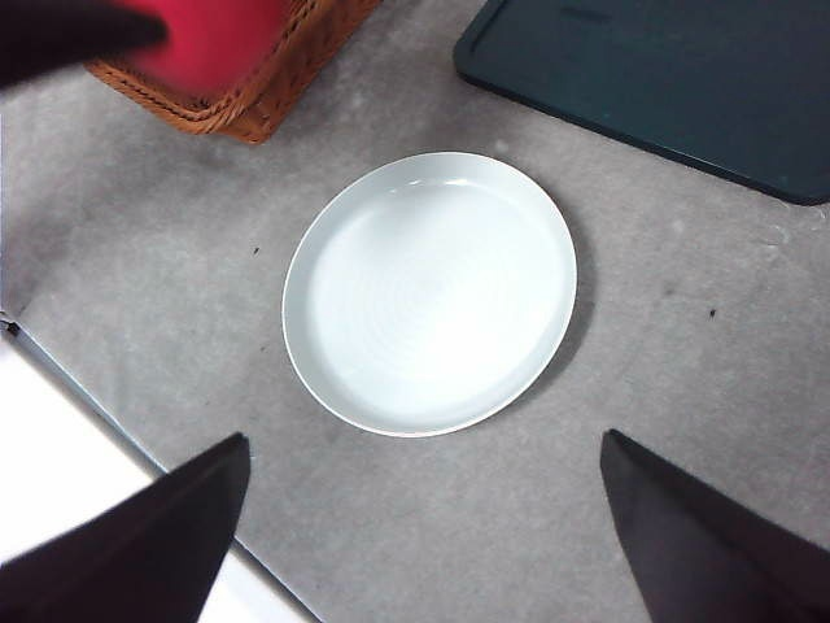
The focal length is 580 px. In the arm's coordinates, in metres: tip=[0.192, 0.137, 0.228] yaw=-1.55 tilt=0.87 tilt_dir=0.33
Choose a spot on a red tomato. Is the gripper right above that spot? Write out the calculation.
Red tomato: at (221, 40)
Spot straight below the gripper: (559, 535)
Error right in the image ≈ -0.095 m
Error up in the image ≈ 0.175 m
Image right, in the arm's axes = (cos(yaw), sin(yaw)) = (cos(-1.55), sin(-1.55)) = (0.021, -1.000)
Image up, in the arm's axes = (-sin(yaw), cos(yaw)) = (1.000, 0.021)
Move = error right × image right + error up × image up = -0.095 × (0.021, -1.000) + 0.175 × (1.000, 0.021) = (0.173, 0.099) m
Target = tip + move = (0.192, 0.137) + (0.173, 0.099) = (0.365, 0.236) m
Length of the move = √(0.173² + 0.099²) = 0.199 m
Lined up (within 0.02 m)? 0.199 ≥ 0.02, so no
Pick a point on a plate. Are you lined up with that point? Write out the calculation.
Plate: at (428, 293)
Spot straight below the gripper: (559, 535)
Error right in the image ≈ -0.066 m
Error up in the image ≈ 0.142 m
Image right, in the arm's axes = (cos(yaw), sin(yaw)) = (cos(-1.55), sin(-1.55)) = (0.021, -1.000)
Image up, in the arm's axes = (-sin(yaw), cos(yaw)) = (1.000, 0.021)
Move = error right × image right + error up × image up = -0.066 × (0.021, -1.000) + 0.142 × (1.000, 0.021) = (0.141, 0.069) m
Target = tip + move = (0.192, 0.137) + (0.141, 0.069) = (0.333, 0.206) m
Length of the move = √(0.141² + 0.069²) = 0.157 m
Lined up (within 0.02 m)? 0.157 ≥ 0.02, so no
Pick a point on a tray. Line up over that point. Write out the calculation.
Tray: at (676, 79)
Spot straight below the gripper: (559, 535)
Error right in the image ≈ 0.099 m
Error up in the image ≈ 0.265 m
Image right, in the arm's axes = (cos(yaw), sin(yaw)) = (cos(-1.55), sin(-1.55)) = (0.021, -1.000)
Image up, in the arm's axes = (-sin(yaw), cos(yaw)) = (1.000, 0.021)
Move = error right × image right + error up × image up = 0.099 × (0.021, -1.000) + 0.265 × (1.000, 0.021) = (0.267, -0.093) m
Target = tip + move = (0.192, 0.137) + (0.267, -0.093) = (0.459, 0.044) m
Length of the move = √(0.267² + (-0.093)²) = 0.283 m
Lined up before the move (within 0.02 m)? 0.283 ≥ 0.02, so no
